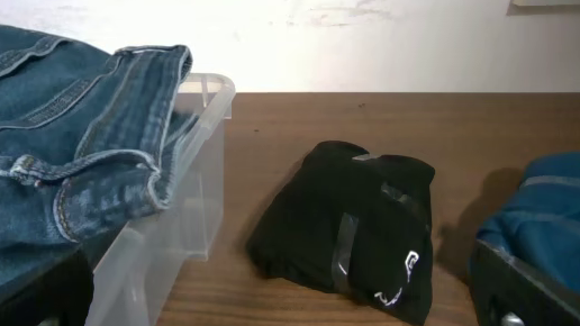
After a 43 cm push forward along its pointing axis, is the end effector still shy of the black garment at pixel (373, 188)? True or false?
false
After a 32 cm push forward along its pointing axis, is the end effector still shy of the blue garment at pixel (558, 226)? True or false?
false
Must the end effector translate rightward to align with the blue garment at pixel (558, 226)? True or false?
true
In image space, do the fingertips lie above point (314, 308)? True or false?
true
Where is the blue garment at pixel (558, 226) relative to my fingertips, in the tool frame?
21.6 cm right, then 10.1 cm down, then 14.4 cm forward
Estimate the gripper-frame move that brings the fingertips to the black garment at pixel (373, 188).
9.1 cm right, then 9.8 cm down, then 19.1 cm forward
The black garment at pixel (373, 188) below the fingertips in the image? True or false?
false
